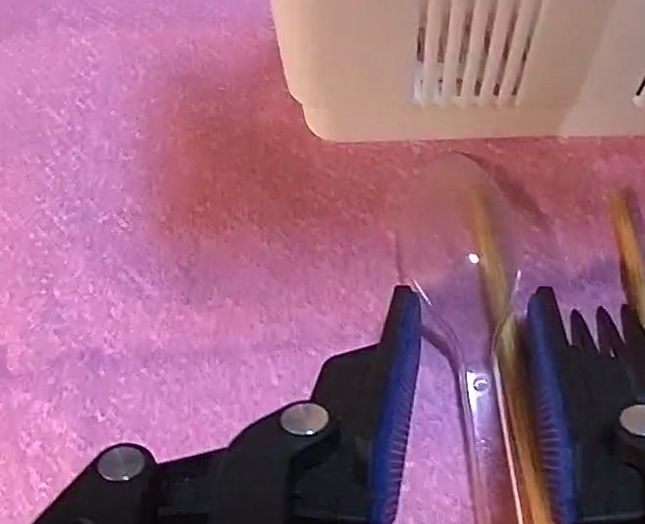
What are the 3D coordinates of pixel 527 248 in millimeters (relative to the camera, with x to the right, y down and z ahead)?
(49, -3, 137)

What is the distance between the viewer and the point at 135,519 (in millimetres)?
71

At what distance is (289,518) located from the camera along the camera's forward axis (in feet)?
0.238

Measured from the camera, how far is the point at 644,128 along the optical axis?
14.0cm

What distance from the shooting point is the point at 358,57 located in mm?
121

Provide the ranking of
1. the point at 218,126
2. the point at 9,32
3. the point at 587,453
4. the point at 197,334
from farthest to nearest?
the point at 9,32 → the point at 218,126 → the point at 197,334 → the point at 587,453

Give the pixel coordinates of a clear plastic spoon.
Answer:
(469, 290)

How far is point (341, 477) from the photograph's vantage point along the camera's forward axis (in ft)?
0.263

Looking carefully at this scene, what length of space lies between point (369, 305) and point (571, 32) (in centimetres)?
7.4

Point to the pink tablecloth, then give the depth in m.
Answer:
[68, 144], 0.164 m

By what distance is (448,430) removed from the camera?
12.3 cm

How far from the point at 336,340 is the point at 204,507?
0.204 feet

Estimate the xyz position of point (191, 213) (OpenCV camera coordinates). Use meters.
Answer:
(-0.034, -0.011, 0.151)

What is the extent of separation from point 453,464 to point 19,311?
4.42 inches

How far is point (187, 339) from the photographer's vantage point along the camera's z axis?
13.8 cm

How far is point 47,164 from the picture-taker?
0.530 ft

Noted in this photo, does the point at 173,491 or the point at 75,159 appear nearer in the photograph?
the point at 173,491

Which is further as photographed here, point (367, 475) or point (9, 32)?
point (9, 32)

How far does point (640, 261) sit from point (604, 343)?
0.025 m
